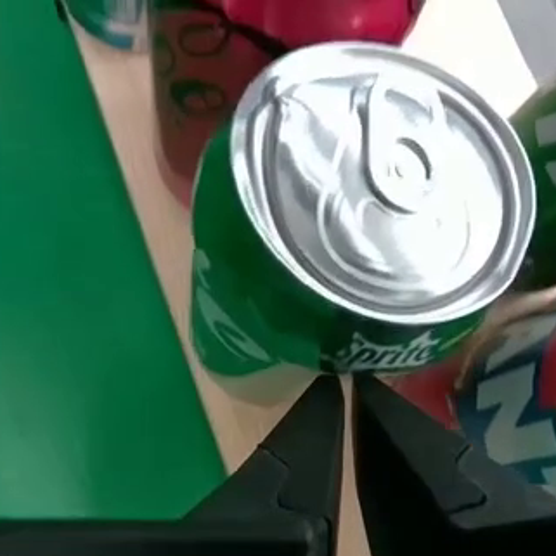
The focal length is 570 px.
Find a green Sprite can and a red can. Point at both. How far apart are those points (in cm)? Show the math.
Green Sprite can: pixel (362, 205), depth ≈ 9.6 cm
Red can: pixel (220, 37), depth ≈ 11.9 cm
Difference across the image ≈ 4.9 cm
Depth difference = 11.9 − 9.6 = 2.3 cm
Straight-line distance = √(difference across the image² + depth difference²) = √(4.9² + 2.3²) = 5.4 cm
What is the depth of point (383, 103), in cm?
10.2
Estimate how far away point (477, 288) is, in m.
0.101
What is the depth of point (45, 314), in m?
0.240
